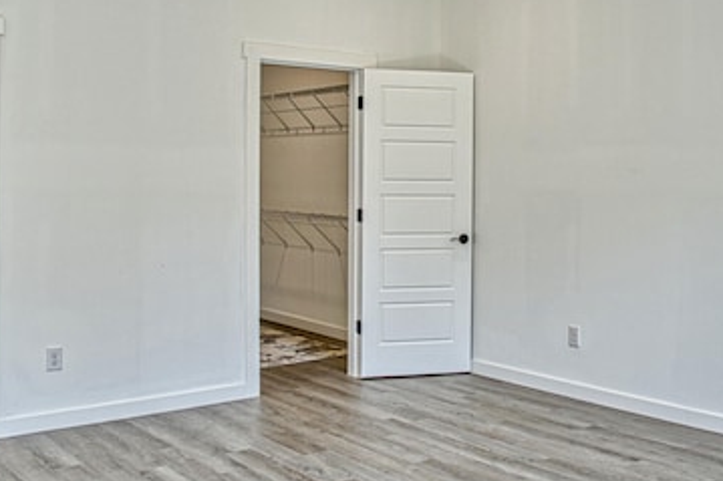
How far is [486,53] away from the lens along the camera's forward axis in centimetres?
593

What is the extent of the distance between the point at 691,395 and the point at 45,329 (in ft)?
11.3

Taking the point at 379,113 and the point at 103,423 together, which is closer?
the point at 103,423

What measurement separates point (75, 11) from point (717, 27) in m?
3.39

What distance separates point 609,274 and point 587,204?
45 centimetres

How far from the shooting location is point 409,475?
404 centimetres

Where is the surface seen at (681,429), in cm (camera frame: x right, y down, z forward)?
(171, 101, 471)

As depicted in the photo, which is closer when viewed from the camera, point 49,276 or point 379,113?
point 49,276

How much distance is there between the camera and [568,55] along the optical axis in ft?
17.6

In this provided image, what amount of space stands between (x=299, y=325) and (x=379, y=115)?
254 centimetres

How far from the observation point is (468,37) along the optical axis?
6.07 metres

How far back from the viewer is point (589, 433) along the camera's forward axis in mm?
4654

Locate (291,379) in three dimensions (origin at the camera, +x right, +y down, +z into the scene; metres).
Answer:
(-0.45, 0.91, 5.94)

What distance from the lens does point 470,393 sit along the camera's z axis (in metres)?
5.54

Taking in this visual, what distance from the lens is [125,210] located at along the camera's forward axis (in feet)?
16.5

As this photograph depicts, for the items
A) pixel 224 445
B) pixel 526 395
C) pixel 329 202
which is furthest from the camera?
pixel 329 202

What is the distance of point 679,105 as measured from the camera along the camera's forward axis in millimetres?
4740

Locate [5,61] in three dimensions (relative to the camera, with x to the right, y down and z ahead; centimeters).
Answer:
(-180, -91, 466)

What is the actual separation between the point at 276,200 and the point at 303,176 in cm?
50

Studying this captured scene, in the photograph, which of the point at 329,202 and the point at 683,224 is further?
the point at 329,202

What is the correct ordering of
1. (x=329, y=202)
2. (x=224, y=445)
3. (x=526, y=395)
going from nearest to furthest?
(x=224, y=445) → (x=526, y=395) → (x=329, y=202)

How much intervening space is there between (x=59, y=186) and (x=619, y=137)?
10.2 feet

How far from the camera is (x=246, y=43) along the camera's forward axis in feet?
17.6
